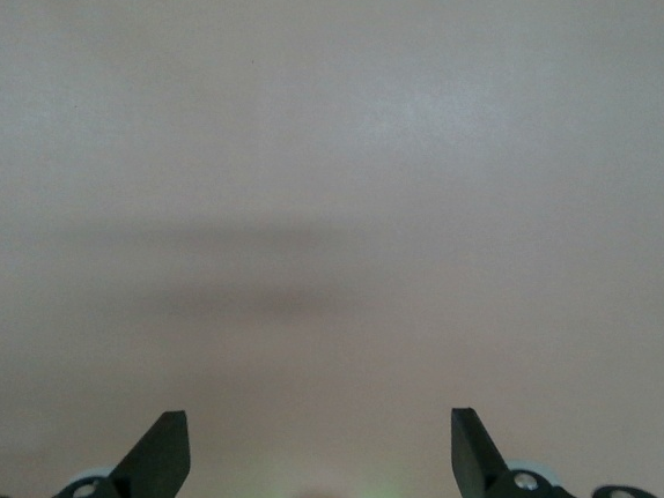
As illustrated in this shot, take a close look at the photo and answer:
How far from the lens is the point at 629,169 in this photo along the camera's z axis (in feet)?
1.944

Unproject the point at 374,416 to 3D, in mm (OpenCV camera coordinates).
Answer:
(66, 260, 688)

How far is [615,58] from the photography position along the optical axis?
1.852ft

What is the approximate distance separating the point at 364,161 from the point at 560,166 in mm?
267

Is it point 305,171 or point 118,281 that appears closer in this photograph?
point 305,171

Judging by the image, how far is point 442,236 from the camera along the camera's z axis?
626 millimetres

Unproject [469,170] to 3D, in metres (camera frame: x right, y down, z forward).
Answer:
(0.187, -0.107, 0.605)

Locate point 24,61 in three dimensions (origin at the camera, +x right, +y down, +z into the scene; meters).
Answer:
(-0.406, -0.248, 0.607)

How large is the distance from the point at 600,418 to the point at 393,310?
1.217 ft

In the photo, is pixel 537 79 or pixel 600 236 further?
pixel 600 236

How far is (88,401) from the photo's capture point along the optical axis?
27.67 inches

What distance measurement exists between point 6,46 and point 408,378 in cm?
71.8

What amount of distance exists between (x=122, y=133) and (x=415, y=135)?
39.9cm

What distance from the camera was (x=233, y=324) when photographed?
2.192 feet

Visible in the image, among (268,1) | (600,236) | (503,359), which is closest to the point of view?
(268,1)

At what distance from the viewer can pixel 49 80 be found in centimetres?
61.0

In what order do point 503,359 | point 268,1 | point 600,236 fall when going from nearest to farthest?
point 268,1 < point 600,236 < point 503,359

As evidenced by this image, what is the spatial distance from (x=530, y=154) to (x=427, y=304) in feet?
0.827

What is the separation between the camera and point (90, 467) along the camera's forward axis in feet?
2.381

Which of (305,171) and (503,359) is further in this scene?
(503,359)

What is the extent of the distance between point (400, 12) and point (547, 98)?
22.4cm

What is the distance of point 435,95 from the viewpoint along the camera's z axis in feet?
1.925

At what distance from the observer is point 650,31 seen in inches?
21.87
